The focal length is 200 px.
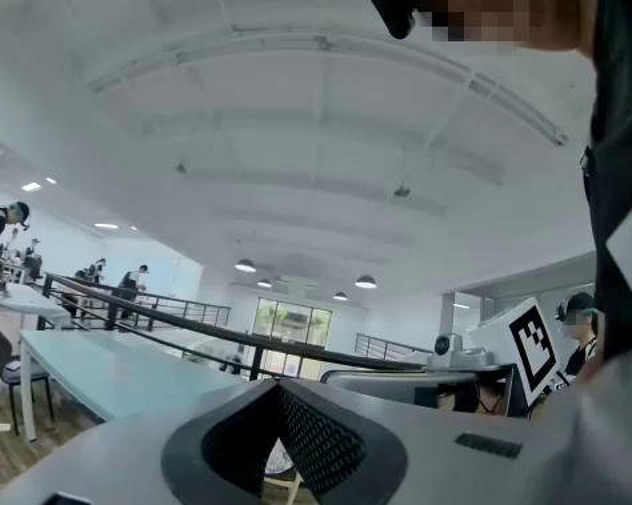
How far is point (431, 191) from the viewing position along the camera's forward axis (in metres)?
3.638

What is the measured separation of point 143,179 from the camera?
2.885 m

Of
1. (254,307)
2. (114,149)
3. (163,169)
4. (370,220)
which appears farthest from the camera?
(254,307)

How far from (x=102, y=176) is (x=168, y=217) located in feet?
6.306

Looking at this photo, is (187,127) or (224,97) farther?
(187,127)

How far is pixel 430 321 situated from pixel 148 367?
5.223m

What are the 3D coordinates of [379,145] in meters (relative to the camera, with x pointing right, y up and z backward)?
(0.984, 1.606, -2.936)

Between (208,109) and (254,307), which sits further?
(254,307)

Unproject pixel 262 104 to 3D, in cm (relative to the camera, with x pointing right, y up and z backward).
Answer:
(-65.5, 207.5, -244.3)

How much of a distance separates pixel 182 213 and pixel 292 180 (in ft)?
9.410

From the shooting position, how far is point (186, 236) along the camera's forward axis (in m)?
4.661

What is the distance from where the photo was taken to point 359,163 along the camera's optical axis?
136.35 inches

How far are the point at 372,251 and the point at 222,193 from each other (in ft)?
14.471

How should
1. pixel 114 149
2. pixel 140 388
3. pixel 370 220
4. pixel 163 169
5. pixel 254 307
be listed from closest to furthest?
pixel 140 388 → pixel 114 149 → pixel 163 169 → pixel 370 220 → pixel 254 307

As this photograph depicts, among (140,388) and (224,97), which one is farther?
(224,97)

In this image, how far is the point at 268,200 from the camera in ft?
15.072

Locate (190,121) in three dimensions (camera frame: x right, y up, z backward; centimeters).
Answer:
(-188.4, 217.3, -257.3)

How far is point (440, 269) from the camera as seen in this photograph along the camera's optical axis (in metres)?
4.361

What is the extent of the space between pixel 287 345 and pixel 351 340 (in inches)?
257.53

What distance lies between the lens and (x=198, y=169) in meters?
3.709

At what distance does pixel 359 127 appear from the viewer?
269.9cm

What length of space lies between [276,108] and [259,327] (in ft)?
22.654

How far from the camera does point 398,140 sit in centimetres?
279.4
